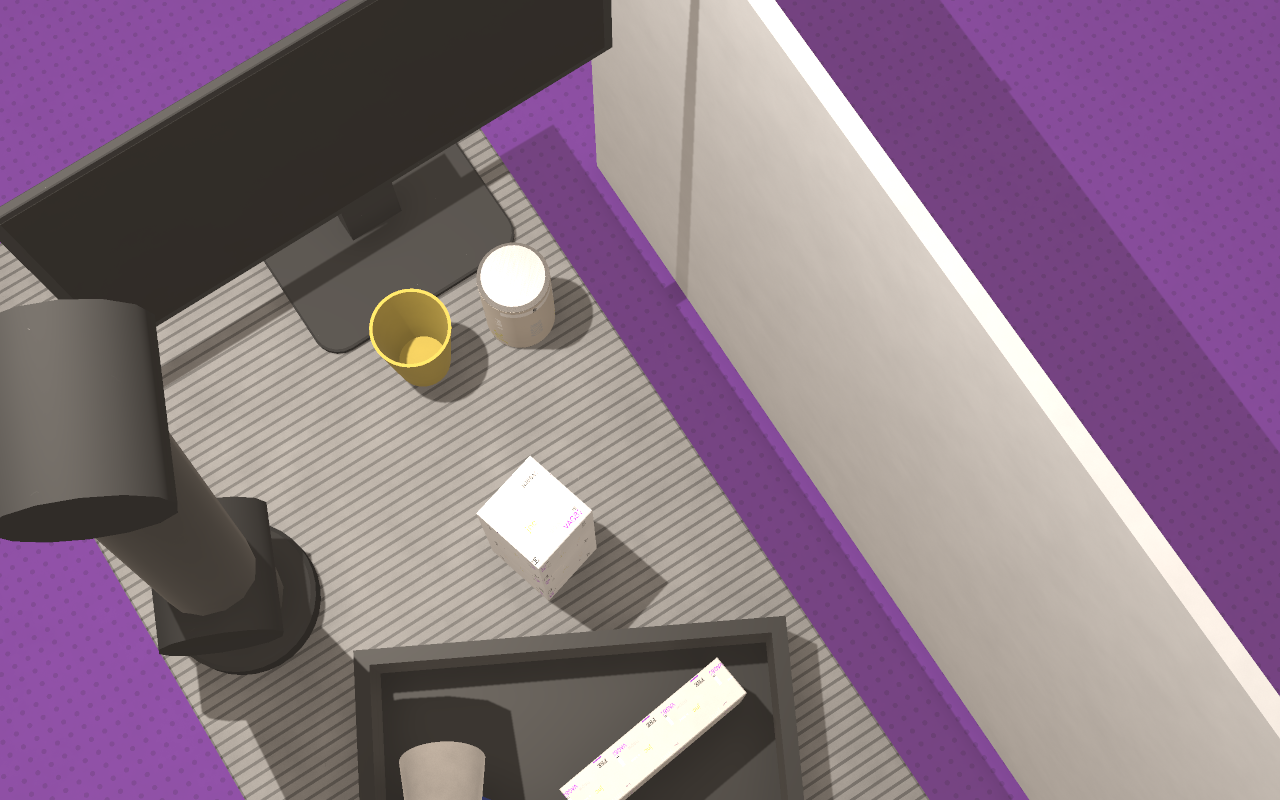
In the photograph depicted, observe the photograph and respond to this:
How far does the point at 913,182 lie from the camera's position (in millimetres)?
2562

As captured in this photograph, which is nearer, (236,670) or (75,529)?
(75,529)

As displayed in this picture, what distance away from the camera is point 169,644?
4.876ft

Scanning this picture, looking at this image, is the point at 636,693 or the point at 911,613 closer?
the point at 636,693

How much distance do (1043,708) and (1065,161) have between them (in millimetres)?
887

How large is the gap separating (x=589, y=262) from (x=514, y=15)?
1.025m

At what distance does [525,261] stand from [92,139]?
1.185m

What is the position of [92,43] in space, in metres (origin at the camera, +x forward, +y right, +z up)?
(2.610, -0.787, 0.512)

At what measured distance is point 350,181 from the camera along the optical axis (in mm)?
1604

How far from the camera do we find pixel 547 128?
258.0 cm

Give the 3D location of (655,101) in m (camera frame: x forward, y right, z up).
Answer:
(2.061, 0.018, 0.339)

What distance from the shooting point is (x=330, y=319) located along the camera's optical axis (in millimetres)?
1731

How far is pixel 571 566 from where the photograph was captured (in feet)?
5.370

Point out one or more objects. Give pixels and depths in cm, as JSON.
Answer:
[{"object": "cup", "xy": [413, 335], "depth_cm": 172.7}]

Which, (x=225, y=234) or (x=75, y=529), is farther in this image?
(x=225, y=234)

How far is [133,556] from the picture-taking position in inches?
48.19

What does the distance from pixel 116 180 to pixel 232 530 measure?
27.6 cm

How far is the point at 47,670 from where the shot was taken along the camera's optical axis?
7.830 ft
